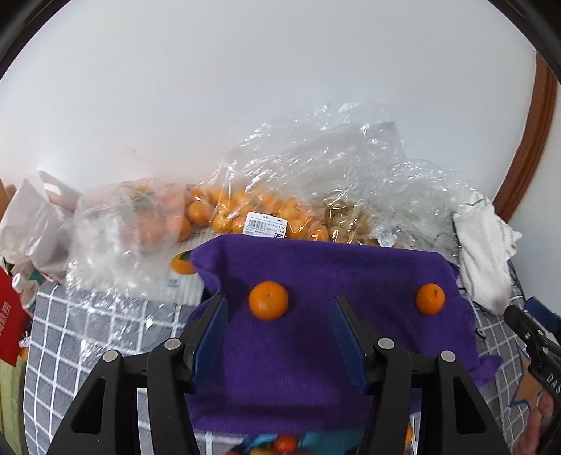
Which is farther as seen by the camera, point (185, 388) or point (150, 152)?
point (150, 152)

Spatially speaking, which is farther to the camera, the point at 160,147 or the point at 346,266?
the point at 160,147

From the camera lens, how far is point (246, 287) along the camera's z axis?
250 millimetres

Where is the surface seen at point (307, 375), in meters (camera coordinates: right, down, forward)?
(0.027, 0.145, 0.182)

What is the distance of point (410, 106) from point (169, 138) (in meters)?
0.405

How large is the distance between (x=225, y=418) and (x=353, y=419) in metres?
0.108

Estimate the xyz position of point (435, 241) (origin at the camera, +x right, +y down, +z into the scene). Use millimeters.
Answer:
(288, 20, 340)

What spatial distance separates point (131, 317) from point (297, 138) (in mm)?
311

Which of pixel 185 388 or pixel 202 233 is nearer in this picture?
pixel 185 388

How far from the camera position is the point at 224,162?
0.296 metres

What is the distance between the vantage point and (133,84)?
240 mm

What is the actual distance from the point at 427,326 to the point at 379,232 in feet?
0.495

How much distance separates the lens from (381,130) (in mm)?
314

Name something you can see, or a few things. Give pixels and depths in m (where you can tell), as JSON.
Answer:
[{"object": "price label", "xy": [266, 226], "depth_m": 0.298}, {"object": "purple cloth", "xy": [319, 354], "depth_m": 0.200}, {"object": "grey checked cover", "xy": [83, 336]}]

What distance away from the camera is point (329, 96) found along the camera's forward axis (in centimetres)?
28.9

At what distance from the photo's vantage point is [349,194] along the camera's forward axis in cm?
33.2

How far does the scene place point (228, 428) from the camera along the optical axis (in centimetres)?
11.5

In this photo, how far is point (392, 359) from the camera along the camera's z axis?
60mm
